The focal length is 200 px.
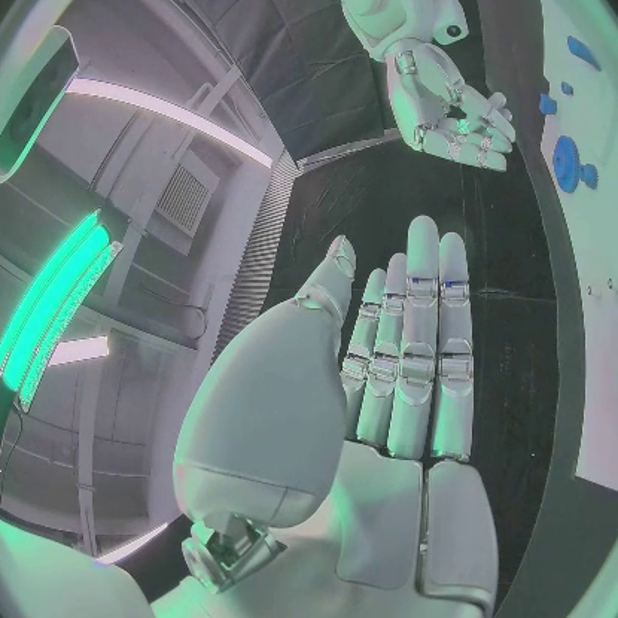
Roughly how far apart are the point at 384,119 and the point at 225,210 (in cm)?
180.6

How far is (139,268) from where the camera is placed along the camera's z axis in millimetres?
1586

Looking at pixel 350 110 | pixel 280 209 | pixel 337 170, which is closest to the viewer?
pixel 350 110

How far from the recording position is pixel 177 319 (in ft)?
6.364

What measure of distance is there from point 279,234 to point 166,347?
1479mm

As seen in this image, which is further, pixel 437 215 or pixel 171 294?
pixel 171 294

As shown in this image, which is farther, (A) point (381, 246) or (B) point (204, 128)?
(B) point (204, 128)

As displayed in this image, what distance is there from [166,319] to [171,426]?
0.885 m

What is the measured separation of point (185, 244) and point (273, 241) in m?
1.229

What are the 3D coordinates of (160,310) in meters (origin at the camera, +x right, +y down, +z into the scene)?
(-1.564, -0.008, 1.795)

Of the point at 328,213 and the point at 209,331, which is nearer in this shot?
the point at 328,213

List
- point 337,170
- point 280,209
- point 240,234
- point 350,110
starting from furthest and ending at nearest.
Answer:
point 240,234 > point 280,209 > point 337,170 > point 350,110

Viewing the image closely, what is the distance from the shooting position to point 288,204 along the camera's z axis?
1374 millimetres

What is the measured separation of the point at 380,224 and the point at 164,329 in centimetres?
206.3

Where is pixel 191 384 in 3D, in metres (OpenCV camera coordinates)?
(-1.057, 0.528, 1.578)

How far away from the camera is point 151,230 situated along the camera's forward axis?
1610mm

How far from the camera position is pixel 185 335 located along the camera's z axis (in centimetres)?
185.7

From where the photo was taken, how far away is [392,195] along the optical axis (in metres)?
0.864

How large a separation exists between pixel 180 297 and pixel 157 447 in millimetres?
1253

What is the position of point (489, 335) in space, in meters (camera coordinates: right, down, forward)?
(0.575, 0.060, 0.486)

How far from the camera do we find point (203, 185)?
195.6 cm

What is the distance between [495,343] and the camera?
465mm

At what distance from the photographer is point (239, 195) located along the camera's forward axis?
206.3 centimetres
